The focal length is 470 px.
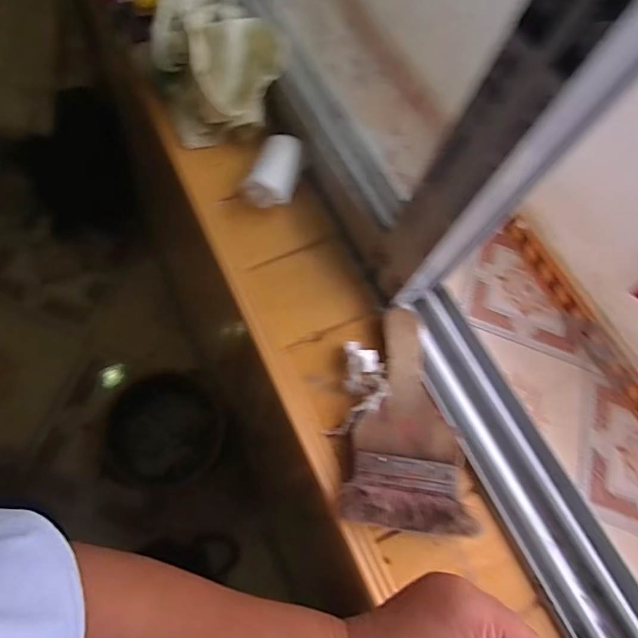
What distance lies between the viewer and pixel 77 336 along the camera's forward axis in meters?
1.301

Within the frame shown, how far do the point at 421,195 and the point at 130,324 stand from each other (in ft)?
3.853

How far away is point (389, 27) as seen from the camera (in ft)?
5.959

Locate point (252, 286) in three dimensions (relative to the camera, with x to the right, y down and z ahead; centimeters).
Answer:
(-7.0, -3.4, 47.9)

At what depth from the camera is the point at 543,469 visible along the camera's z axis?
45.2 centimetres

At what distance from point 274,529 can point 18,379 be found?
0.804m

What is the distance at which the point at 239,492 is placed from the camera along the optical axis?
120.2 centimetres

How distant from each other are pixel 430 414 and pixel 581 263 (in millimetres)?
1305

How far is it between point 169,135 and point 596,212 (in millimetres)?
1298

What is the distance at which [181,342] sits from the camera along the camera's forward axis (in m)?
1.360

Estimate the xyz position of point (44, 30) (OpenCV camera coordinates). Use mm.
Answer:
(-562, -594, 881)

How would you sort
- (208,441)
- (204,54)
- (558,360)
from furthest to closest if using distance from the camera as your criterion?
1. (558,360)
2. (208,441)
3. (204,54)

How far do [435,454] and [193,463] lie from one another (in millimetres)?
744

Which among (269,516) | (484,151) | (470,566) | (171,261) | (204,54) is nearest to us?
(484,151)

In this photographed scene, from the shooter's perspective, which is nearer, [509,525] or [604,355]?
[509,525]

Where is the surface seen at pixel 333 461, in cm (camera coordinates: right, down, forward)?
(1.1, 12.6, 43.0)

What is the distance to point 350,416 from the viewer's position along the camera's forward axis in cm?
43.2

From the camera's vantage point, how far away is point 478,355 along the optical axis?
482 mm

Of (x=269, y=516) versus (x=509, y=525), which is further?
(x=269, y=516)

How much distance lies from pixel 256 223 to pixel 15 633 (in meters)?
0.399

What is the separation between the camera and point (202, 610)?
276 millimetres

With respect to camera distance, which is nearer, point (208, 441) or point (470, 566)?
point (470, 566)

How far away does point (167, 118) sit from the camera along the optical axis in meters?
0.533
